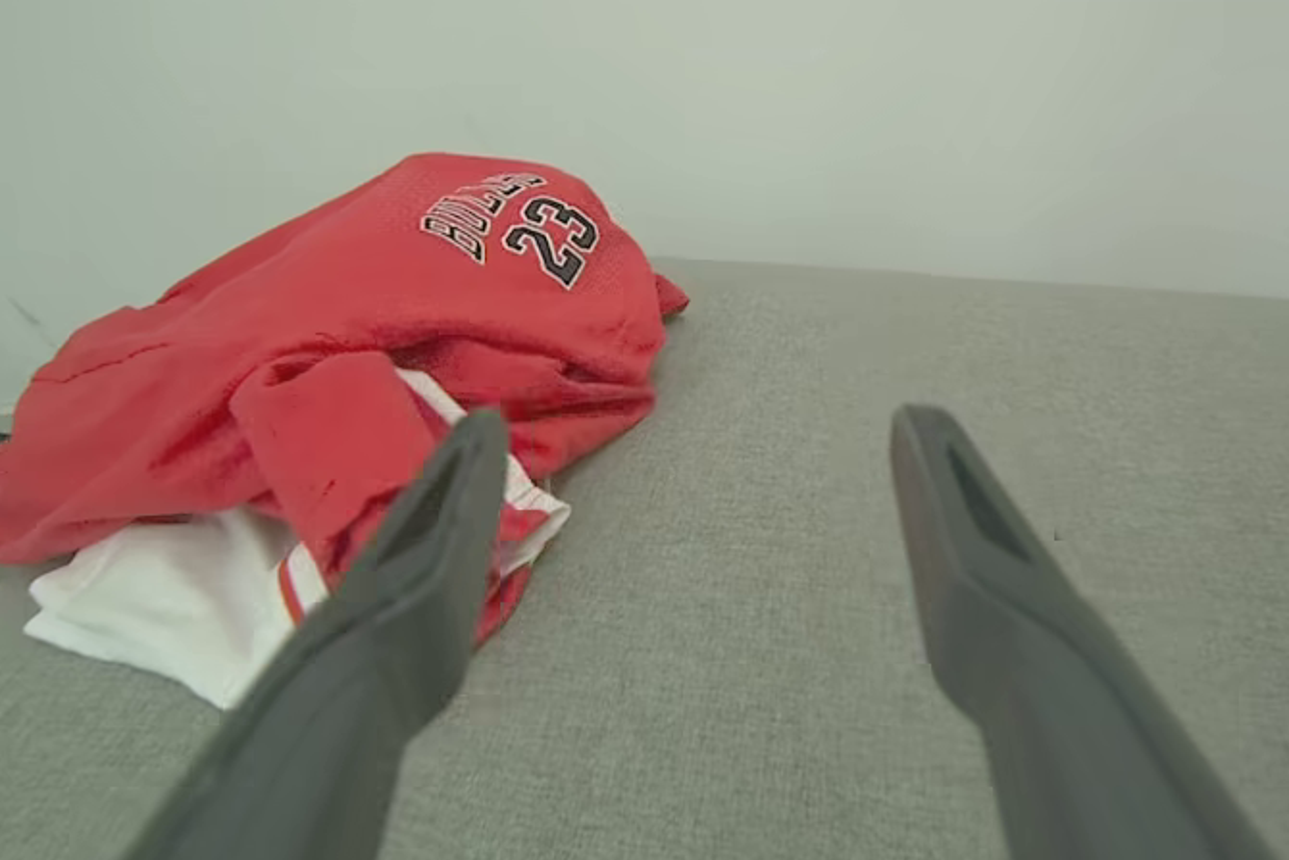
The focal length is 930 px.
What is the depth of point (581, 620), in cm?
28.1
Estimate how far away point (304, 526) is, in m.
0.238
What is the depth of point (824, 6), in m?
0.596
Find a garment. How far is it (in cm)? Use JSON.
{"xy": [218, 403], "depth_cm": 27.7}
